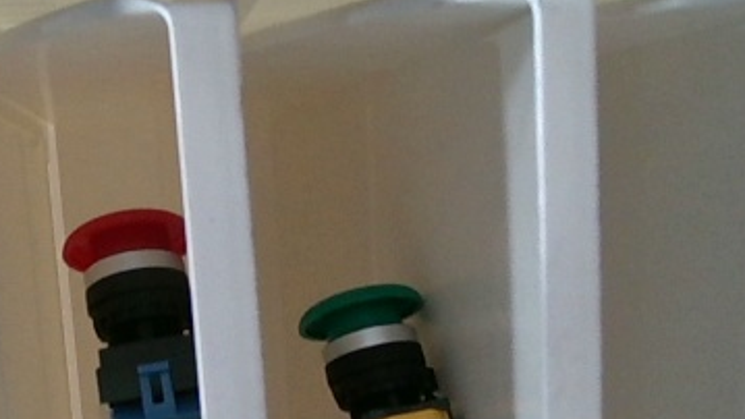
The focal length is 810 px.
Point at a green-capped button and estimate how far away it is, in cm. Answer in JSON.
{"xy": [357, 310], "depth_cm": 23.4}
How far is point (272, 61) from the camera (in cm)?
21.8
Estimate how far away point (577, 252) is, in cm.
16.0
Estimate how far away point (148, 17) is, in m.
0.147
